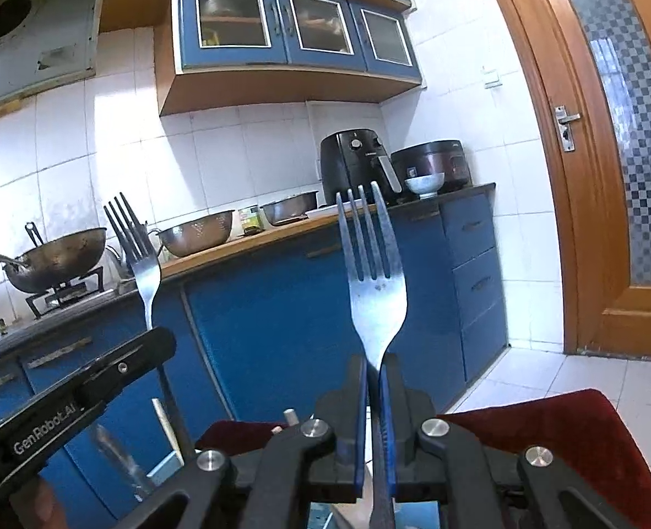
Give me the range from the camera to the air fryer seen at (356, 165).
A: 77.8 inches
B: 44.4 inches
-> B: 44.4 inches
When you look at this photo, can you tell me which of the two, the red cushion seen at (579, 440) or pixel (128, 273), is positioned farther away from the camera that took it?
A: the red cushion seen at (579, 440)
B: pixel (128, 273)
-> B: pixel (128, 273)
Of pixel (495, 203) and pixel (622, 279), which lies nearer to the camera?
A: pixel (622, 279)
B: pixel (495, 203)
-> A: pixel (622, 279)
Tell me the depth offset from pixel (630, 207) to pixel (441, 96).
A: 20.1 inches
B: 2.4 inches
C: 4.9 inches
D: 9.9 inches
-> A: 20.1 inches
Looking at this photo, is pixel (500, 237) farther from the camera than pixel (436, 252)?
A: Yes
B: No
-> A: Yes
